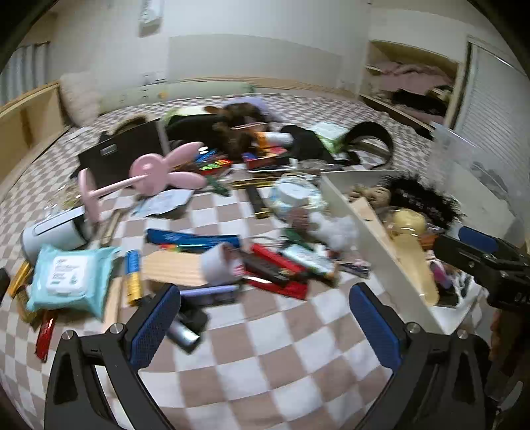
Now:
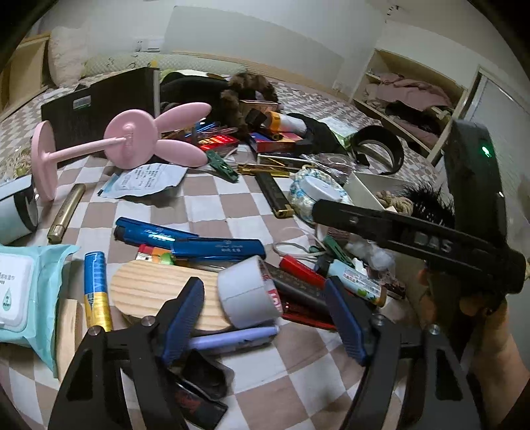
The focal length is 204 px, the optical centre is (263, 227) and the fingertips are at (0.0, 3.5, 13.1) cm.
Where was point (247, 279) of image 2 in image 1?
[213, 255]
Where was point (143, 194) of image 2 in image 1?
[163, 212]
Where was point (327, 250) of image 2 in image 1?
[289, 238]
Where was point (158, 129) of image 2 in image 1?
[168, 166]
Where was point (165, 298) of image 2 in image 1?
[173, 270]
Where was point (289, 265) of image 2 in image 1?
[256, 250]
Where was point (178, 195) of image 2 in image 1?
[187, 210]
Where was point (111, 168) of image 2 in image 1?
[139, 196]
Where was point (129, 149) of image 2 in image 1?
[149, 182]
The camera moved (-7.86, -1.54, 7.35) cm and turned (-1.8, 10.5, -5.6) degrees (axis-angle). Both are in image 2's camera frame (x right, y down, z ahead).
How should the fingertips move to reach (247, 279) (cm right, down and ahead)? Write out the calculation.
Same point in image 1: (213, 255)
Lens distortion: small
With the camera's turn undone = (213, 255) rotated by (1.8, -10.5, 5.6) degrees = (169, 243)
Shift in x = 169 − 247 = -78 px
Pixels from centre = 169 − 263 = -94 px
Depth = (focal length × move right − pixels from centre × move ahead) / shift = (204 × (-7.86) − (-94) × 7.35) / (-78) = (-1603.44 − (-690.9)) / (-78) = -912.54 / (-78) = 11.7 cm
Right of the camera = (x − centre x) × depth / focal length = (247 − 263) × 11.7 / 204 = -0.9 cm
Down from the camera = (y − centre y) × depth / focal length = (279 − 227) × 11.7 / 204 = 3.0 cm
From the fingertips = (right, down, depth) − fingertips = (-0.9, 3.0, 11.7) − (0.0, 3.5, 13.1) = (-0.9, -0.5, -1.4) cm
If I closed now, would that point be between the fingertips? yes
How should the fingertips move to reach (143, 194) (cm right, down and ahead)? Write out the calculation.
Same point in image 1: (163, 212)
Lens distortion: large, but it mostly cancels out here
With the camera's turn undone = (163, 212) rotated by (1.8, -10.5, 5.6) degrees = (114, 191)
Shift in x = 114 − 143 = -29 px
Pixels from centre = 114 − 263 = -149 px
Depth = (focal length × move right − pixels from centre × move ahead) / shift = (204 × (-7.86) − (-149) × 7.35) / (-29) = (-1603.44 − (-1095.15)) / (-29) = -508.29 / (-29) = 17.5 cm
Right of the camera ≈ -11.8 cm
Down from the camera ≈ -3.3 cm
From the fingertips = (right, down, depth) − fingertips = (-11.8, -3.3, 17.5) − (0.0, 3.5, 13.1) = (-11.8, -6.8, 4.4) cm
If I closed now, would that point be between the fingertips? no
